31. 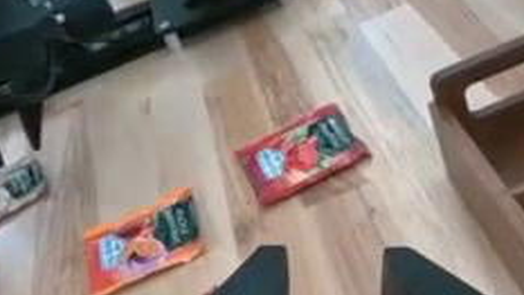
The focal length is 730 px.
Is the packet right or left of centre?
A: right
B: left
B

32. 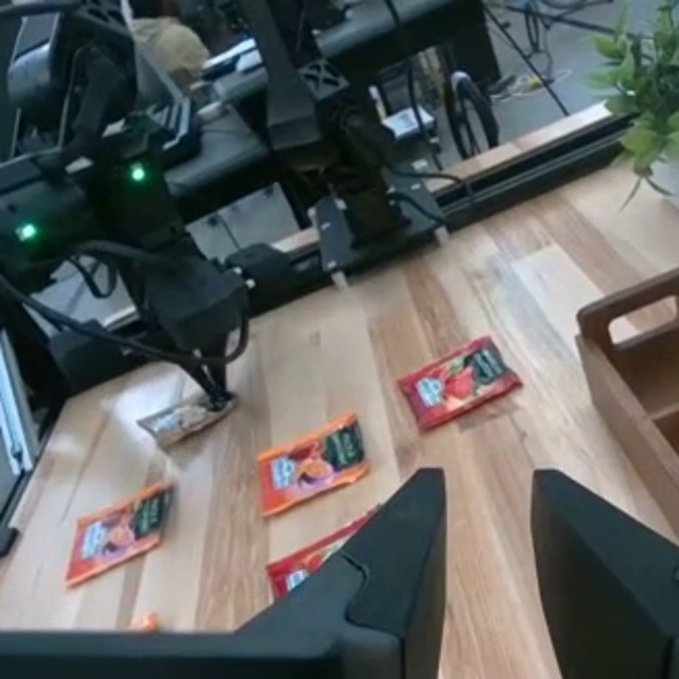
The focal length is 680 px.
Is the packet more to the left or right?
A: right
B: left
A

